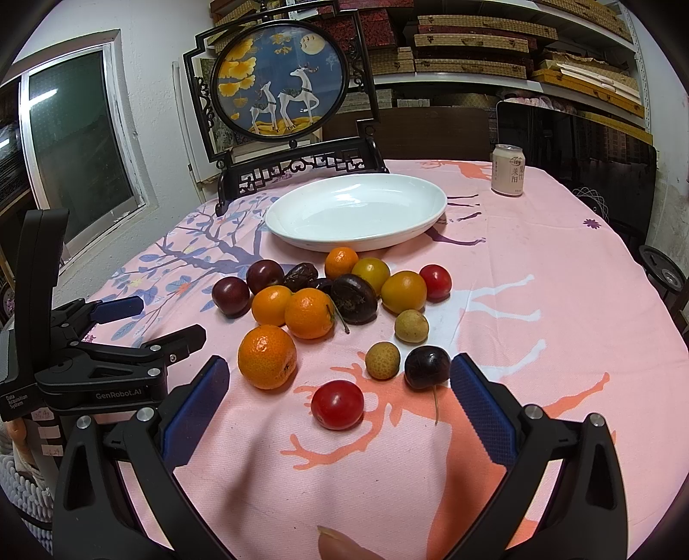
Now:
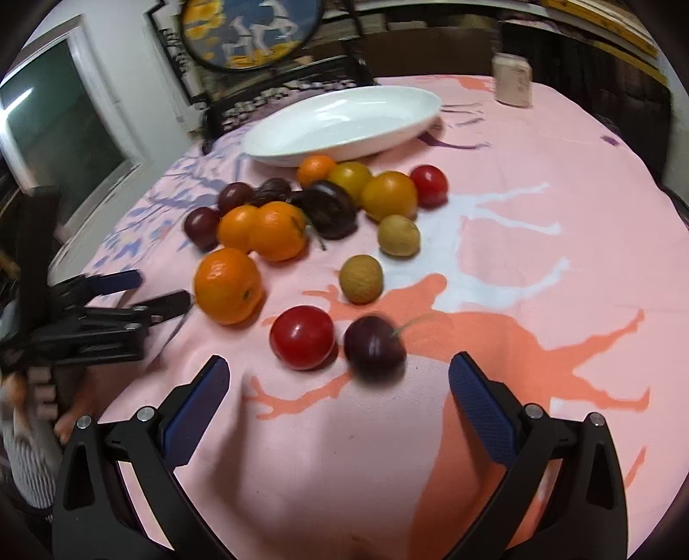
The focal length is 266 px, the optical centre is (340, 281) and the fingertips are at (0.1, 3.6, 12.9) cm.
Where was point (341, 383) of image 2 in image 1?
[367, 440]
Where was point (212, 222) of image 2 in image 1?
[240, 293]
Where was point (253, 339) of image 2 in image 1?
[288, 403]
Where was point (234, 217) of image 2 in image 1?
[267, 295]
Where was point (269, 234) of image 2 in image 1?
[305, 317]
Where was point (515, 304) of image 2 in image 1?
[500, 379]
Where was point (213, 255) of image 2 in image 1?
[258, 330]
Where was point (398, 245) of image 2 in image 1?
[413, 335]
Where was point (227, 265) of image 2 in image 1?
[272, 341]
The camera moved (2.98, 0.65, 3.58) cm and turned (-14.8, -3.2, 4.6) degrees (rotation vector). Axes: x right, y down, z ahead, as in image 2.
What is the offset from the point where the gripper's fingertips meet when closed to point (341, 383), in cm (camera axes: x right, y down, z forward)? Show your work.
In image 1: (367, 440)
Lens distortion: too large to triangulate
Depth: about 12.0 cm
Right of the camera: about 0.0 cm
Down from the camera: about 4.8 cm
Offset = (right, down, depth) - fingertips = (0.0, 4.8, 12.0) - (0.1, 3.6, 12.9) = (-0.1, 1.2, -0.9) cm
Between the fingers? yes
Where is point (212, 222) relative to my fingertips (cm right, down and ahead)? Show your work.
In image 1: (240, 293)
Lens distortion: too large to triangulate
Depth: about 21.2 cm
Right of the camera: about -11.4 cm
Down from the camera: about -5.2 cm
Offset = (right, down, depth) - fingertips = (-11.4, -5.2, 21.2) - (0.1, 3.6, 12.9) = (-11.5, -8.8, 8.3) cm
Between the fingers? no
